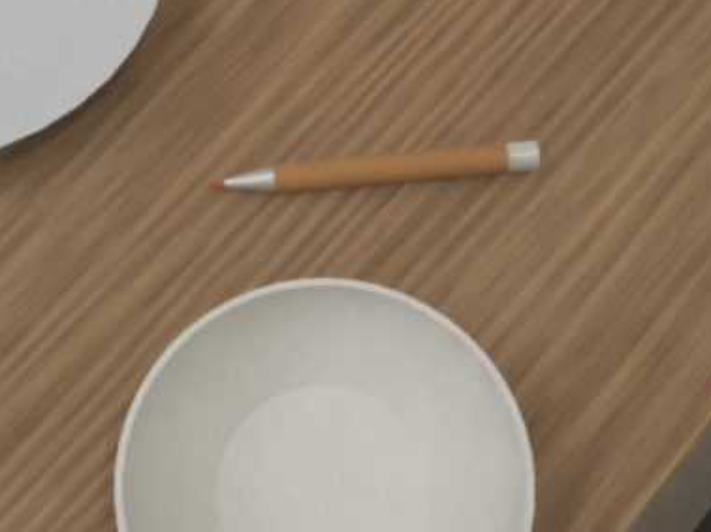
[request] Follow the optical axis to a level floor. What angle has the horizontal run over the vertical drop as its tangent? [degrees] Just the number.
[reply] 20
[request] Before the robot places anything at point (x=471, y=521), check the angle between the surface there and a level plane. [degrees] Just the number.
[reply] 45
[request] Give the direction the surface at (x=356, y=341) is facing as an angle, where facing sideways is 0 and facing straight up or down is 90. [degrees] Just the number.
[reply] 43
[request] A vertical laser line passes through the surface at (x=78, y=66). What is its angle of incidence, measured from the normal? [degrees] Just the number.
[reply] 25
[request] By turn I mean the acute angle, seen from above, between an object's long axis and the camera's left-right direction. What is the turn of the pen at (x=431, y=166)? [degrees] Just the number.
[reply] 7
